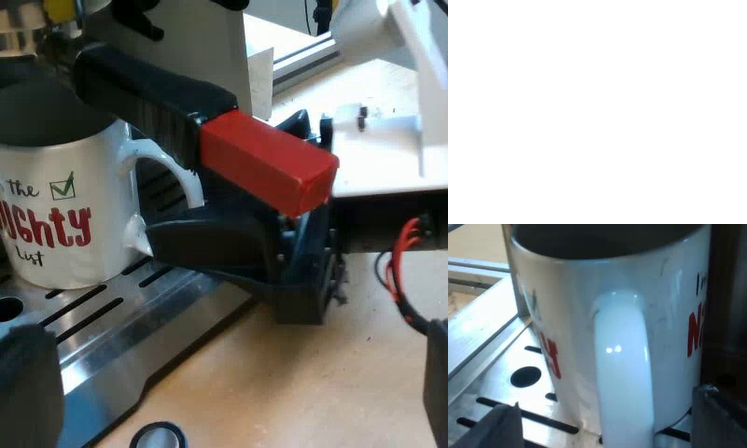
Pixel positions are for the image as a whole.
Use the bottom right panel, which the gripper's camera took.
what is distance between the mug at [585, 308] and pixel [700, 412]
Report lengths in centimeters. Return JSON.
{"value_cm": 5.2}
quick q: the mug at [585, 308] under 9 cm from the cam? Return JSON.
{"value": false}
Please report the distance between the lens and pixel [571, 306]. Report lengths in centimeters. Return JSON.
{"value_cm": 13.2}
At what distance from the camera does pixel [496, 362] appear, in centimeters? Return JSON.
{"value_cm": 23.7}
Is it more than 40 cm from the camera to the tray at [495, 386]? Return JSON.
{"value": false}
